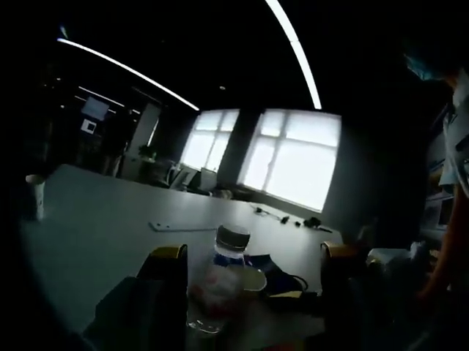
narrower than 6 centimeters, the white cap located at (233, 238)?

yes

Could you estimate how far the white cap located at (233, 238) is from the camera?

about 13.6 centimeters

